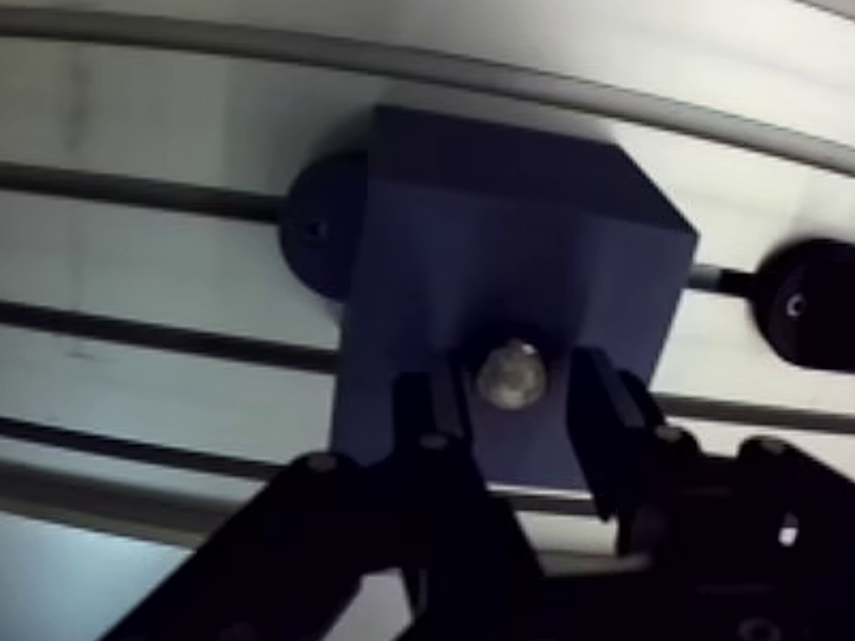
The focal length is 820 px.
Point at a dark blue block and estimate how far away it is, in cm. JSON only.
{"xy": [529, 240], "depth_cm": 17.4}
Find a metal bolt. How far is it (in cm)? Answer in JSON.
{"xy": [514, 368], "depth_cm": 17.7}
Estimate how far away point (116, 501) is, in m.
0.298
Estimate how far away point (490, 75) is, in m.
0.231
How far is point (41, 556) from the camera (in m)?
0.298
